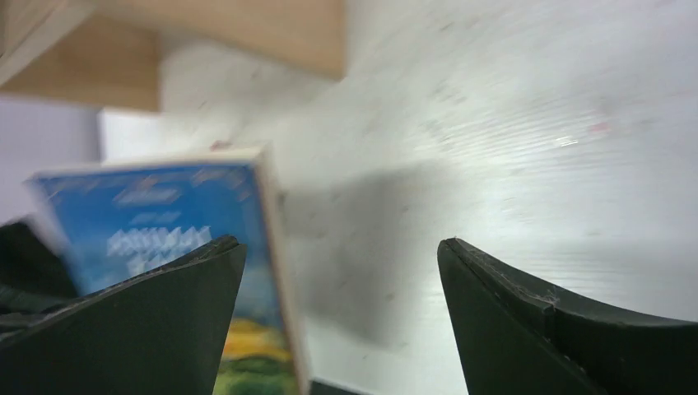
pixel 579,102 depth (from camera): 22.7 cm.
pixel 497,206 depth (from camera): 26.1 cm.
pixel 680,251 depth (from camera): 20.0 cm.
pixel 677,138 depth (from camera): 19.9 cm.
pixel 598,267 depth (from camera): 22.4 cm.
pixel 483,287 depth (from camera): 10.2 cm.
